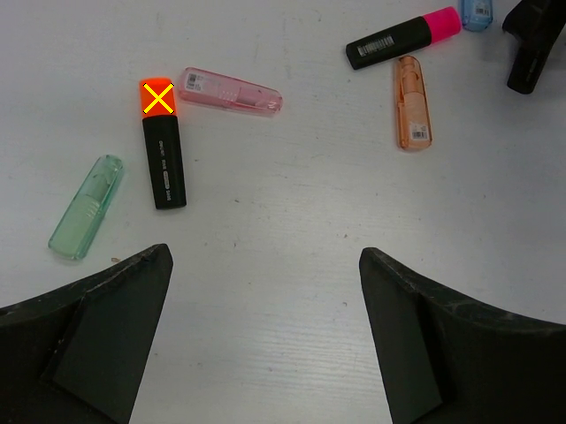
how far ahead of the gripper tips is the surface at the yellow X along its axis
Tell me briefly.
Roughly 6.4 inches ahead of the tips.
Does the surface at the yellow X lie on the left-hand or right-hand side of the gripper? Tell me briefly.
left
